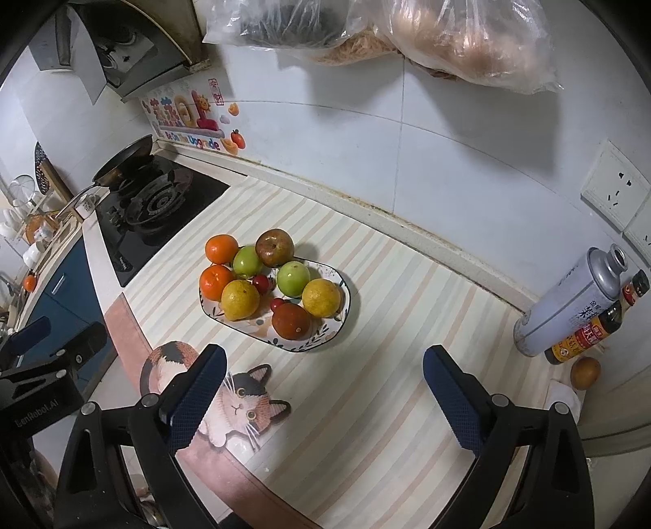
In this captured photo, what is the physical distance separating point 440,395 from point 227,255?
1.300 ft

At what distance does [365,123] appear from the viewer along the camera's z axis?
0.324m

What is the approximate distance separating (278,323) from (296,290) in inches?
2.50

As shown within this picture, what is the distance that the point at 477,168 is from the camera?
263 mm

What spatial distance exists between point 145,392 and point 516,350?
2.176 ft

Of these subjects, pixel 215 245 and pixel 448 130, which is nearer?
pixel 448 130

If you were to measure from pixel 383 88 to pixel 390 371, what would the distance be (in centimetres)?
39.7

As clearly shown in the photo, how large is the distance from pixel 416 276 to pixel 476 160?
0.224 metres

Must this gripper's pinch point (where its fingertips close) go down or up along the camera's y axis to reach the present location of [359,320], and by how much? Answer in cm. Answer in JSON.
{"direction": "down", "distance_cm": 3.0}

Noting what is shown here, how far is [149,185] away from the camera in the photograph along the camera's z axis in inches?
24.92

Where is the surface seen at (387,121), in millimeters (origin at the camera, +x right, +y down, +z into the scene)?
(91, -220, 300)

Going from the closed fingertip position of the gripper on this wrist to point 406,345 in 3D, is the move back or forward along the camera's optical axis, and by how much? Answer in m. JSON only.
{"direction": "forward", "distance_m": 0.229}

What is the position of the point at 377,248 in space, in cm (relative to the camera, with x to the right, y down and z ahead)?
(10.0, -5.4, 45.9)

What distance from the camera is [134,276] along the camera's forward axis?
1.625 ft

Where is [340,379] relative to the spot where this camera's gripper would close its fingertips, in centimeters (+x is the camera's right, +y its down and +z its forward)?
(2.4, 11.0, 21.3)

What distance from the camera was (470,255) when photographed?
1.248 ft

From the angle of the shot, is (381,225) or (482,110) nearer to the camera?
(482,110)

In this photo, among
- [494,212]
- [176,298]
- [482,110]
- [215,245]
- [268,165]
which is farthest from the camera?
[268,165]

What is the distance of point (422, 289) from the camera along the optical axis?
405 millimetres

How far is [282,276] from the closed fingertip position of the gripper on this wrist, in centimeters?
25.9

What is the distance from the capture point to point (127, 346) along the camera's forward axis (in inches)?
15.59

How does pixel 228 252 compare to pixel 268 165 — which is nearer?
pixel 228 252

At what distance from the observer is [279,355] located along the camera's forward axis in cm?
37.1

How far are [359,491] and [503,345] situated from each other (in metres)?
0.317

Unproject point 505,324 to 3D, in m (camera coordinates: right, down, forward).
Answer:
(0.316, 0.081, 0.349)

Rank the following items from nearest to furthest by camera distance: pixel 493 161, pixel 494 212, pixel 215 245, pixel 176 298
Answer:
pixel 493 161
pixel 494 212
pixel 215 245
pixel 176 298

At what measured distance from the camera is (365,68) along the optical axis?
24.5 centimetres
